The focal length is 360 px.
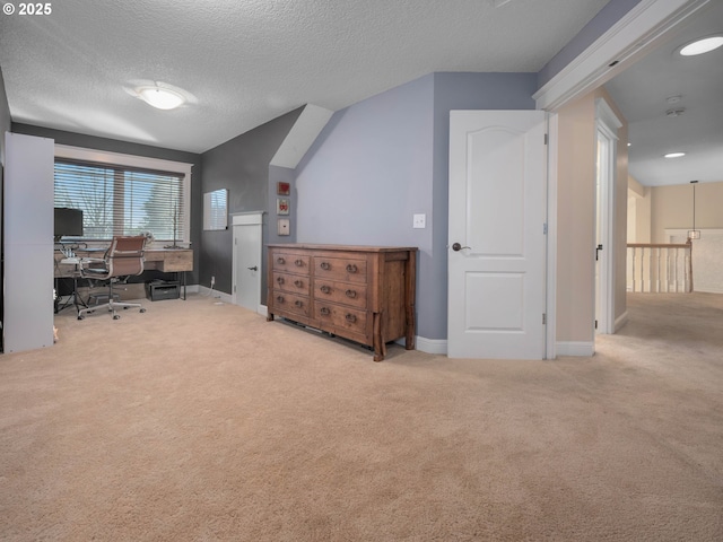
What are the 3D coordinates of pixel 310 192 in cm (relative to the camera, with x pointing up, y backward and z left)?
(98, -448, 64)

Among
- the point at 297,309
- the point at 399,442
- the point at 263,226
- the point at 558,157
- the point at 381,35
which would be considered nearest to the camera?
the point at 399,442

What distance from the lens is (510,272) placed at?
2.96m

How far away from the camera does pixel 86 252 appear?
483cm

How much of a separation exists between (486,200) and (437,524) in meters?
2.39

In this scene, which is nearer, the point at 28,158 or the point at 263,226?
the point at 28,158

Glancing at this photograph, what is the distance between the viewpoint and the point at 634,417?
199cm

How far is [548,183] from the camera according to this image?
9.55 ft

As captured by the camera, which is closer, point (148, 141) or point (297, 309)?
point (297, 309)

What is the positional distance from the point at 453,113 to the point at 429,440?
2485 mm

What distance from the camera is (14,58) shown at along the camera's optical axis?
2.99 metres

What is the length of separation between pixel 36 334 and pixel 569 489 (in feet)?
13.1

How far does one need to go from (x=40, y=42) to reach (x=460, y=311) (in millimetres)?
3931

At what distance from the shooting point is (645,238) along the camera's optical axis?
8945mm

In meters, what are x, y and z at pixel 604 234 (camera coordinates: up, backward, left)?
(0.40, -3.84, -2.62)

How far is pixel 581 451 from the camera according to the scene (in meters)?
1.65

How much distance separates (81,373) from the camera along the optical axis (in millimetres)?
2543

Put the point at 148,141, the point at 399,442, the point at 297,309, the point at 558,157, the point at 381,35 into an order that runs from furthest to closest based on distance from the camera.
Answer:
the point at 148,141, the point at 297,309, the point at 558,157, the point at 381,35, the point at 399,442

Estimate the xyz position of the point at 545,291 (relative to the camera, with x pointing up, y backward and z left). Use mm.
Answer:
(-172, -2945, -1514)

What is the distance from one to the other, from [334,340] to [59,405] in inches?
81.2

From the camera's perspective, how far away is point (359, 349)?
10.5ft

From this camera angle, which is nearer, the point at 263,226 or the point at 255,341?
the point at 255,341

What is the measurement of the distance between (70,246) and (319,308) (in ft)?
13.0
